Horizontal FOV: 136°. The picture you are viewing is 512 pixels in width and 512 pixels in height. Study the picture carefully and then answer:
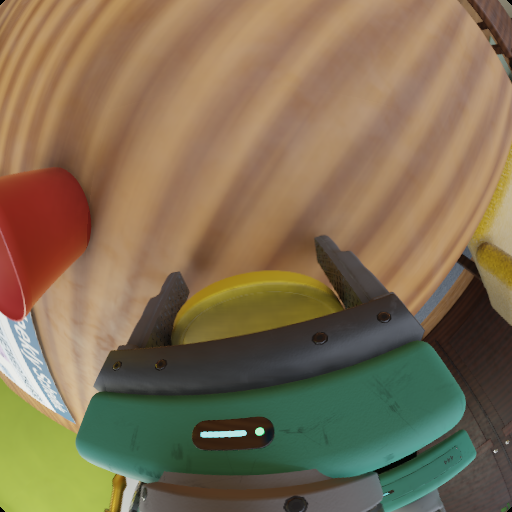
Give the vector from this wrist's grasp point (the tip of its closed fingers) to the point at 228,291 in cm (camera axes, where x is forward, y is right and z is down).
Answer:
(-6.3, -0.6, 0.8)

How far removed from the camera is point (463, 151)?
12.4 centimetres

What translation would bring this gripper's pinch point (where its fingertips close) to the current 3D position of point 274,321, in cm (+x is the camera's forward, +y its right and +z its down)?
(-4.8, 1.5, 2.6)

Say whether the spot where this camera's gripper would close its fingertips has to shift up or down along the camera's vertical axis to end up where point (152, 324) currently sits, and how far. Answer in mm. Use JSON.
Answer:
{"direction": "down", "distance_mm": 29}

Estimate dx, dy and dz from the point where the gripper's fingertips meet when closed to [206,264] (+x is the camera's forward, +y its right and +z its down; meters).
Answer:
(0.011, -0.033, -0.001)

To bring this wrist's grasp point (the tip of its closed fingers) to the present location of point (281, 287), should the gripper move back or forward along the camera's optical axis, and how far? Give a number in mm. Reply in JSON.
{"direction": "back", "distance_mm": 61}

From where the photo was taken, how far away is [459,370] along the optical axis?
3.246ft

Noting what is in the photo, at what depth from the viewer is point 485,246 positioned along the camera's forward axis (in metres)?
0.43

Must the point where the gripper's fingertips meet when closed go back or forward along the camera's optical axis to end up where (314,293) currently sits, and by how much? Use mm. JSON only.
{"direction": "back", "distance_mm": 57}

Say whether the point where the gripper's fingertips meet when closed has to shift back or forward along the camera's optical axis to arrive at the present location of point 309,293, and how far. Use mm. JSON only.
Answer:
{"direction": "back", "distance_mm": 57}

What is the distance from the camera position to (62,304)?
177 mm

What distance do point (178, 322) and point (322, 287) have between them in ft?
0.23

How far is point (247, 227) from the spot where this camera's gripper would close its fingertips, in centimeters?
2.8

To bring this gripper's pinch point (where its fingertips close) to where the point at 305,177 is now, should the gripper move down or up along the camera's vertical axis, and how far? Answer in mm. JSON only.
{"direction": "up", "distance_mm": 61}

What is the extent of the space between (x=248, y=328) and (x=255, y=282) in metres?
0.03

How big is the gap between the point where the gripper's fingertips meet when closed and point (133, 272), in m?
0.10

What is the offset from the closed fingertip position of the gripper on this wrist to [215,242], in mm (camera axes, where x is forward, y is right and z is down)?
(3, -24, -17)

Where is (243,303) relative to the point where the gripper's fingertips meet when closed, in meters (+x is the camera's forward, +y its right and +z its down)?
(-0.056, 0.000, 0.014)

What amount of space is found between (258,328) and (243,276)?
3.1 centimetres

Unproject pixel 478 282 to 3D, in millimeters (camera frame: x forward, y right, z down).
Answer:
(1141, 1920, 229)
